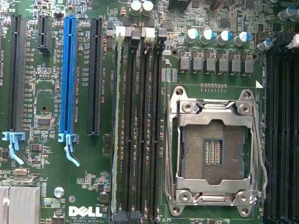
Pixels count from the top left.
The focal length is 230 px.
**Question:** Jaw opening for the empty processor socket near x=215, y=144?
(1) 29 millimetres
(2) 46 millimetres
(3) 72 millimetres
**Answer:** 2

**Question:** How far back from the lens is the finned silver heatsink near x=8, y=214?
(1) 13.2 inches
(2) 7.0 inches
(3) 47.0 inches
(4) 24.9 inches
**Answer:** 2

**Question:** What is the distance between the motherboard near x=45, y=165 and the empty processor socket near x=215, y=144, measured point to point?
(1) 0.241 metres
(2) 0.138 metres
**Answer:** 2

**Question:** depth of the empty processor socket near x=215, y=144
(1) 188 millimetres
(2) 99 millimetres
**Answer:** 1

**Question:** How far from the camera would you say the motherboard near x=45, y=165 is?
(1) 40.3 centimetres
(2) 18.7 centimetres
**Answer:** 2

